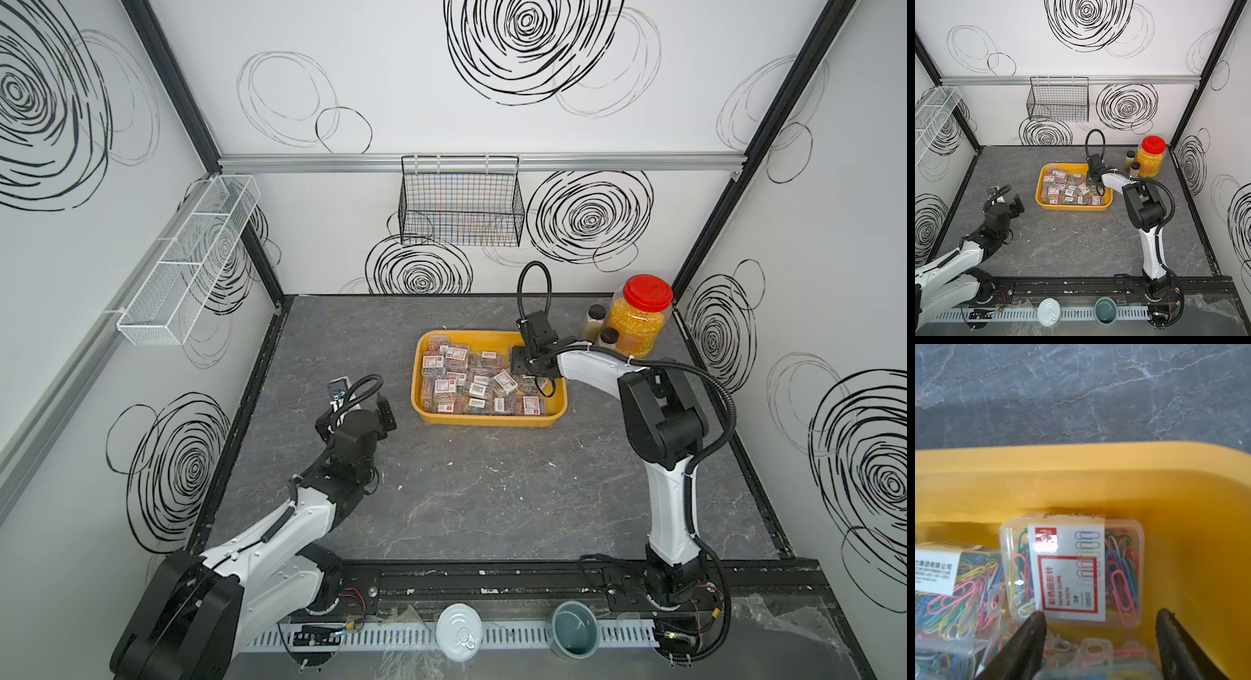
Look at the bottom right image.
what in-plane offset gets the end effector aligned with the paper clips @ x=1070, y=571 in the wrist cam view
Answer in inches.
0.6 inches left and 0.7 inches up
